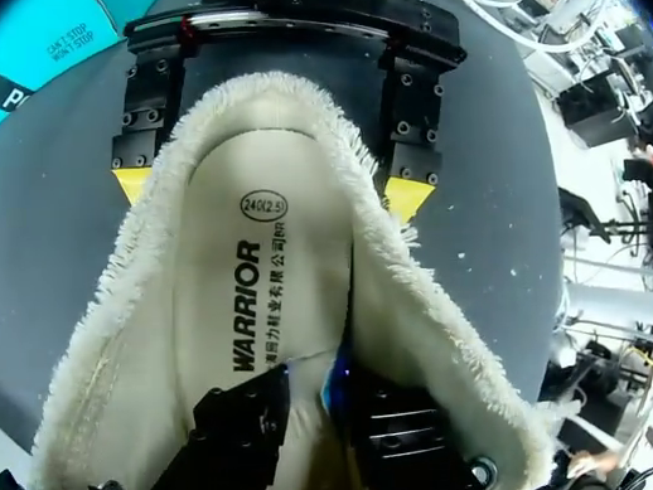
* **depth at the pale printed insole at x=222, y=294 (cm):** 9.1
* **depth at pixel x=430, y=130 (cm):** 8.9
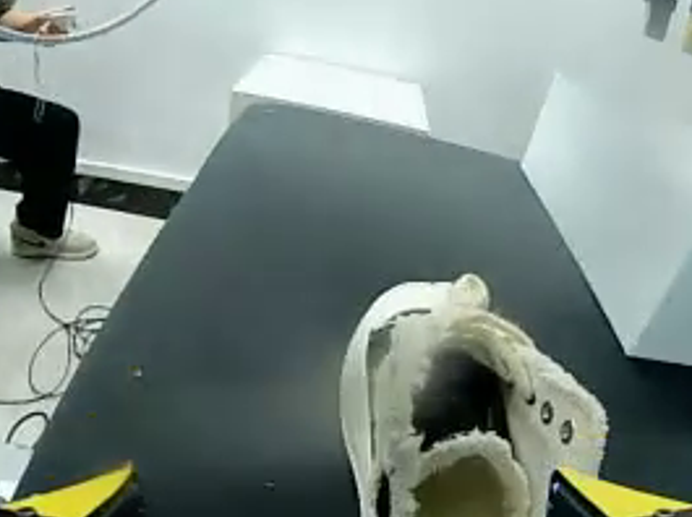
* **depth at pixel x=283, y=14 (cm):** 146.6
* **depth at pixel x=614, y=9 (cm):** 134.5
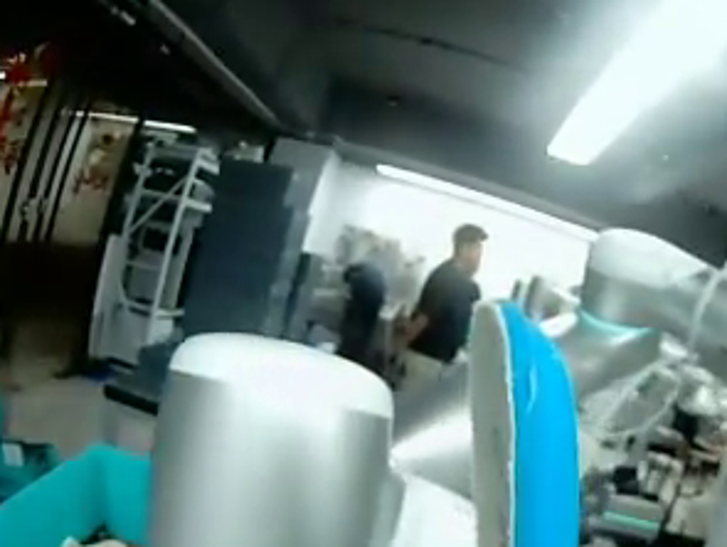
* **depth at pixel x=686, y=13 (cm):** 149.9
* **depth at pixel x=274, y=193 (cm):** 185.5
